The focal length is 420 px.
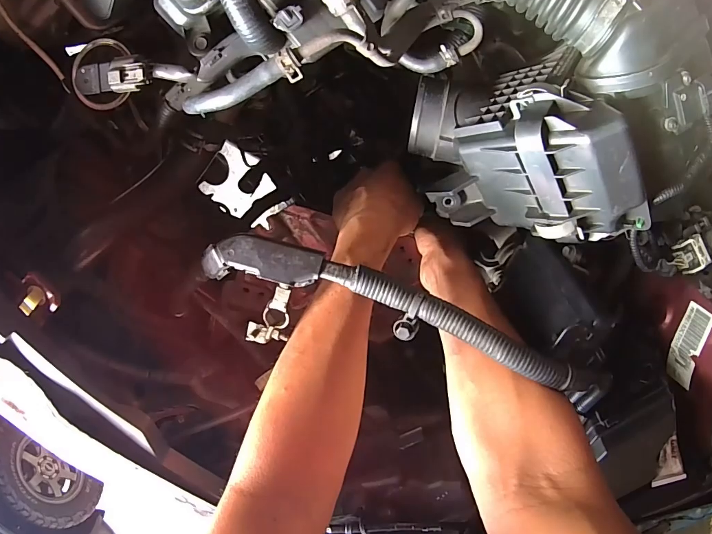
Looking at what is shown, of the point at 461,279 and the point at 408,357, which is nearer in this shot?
the point at 461,279

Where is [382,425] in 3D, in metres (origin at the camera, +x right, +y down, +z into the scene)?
(0.035, 0.200, 0.511)

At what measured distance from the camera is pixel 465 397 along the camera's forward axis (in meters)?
0.32

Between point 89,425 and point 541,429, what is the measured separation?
1.148ft

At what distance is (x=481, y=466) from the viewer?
27.1 cm

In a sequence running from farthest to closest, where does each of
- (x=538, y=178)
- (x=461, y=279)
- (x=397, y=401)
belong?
1. (x=397, y=401)
2. (x=461, y=279)
3. (x=538, y=178)

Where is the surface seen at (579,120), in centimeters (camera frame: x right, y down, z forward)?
(16.3, -10.7, 26.1)

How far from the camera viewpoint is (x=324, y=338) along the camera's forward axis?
322 millimetres

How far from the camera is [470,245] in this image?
1.721 ft

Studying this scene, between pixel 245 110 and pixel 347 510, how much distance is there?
1.428 ft

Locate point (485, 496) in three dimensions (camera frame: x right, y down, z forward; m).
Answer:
(0.094, 0.159, 0.255)

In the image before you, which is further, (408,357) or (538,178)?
(408,357)

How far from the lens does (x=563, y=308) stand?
33.0 centimetres

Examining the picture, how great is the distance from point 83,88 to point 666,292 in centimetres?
56.7

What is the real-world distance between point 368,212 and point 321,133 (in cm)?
23.2

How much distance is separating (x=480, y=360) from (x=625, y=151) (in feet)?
0.64

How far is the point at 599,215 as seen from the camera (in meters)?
0.28

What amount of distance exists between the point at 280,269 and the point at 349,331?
7.5cm

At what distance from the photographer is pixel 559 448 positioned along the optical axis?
0.803 feet

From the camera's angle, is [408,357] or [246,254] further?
[408,357]

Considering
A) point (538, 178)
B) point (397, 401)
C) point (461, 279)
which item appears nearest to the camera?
point (538, 178)

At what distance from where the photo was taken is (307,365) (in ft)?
1.01

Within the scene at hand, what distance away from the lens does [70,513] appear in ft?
5.78
